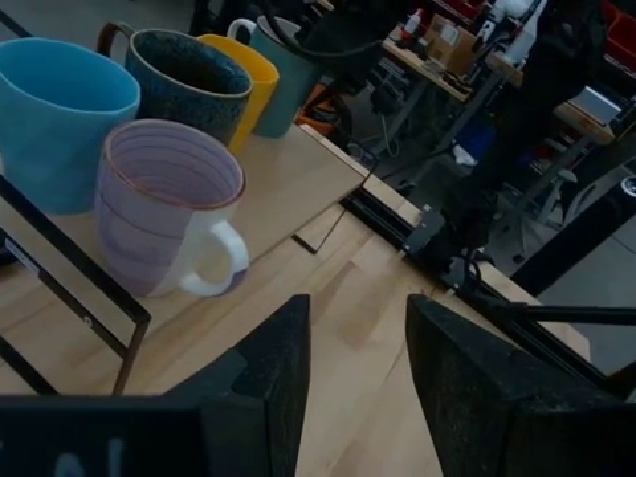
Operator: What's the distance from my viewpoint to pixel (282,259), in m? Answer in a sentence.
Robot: Pixel (282,259) is at a depth of 0.622 meters.
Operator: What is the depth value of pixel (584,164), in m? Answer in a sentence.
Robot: The camera is separated from pixel (584,164) by 2.708 meters.
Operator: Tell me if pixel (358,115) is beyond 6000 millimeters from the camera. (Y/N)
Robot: N.
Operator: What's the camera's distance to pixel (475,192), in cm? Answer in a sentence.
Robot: Pixel (475,192) lies at roughly 68.0 centimeters from the camera.
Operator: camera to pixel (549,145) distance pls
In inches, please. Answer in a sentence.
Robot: The distance from the camera to pixel (549,145) is 110.1 inches.
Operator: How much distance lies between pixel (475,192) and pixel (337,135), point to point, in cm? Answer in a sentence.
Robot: The distance from pixel (475,192) to pixel (337,135) is 217.5 centimeters.
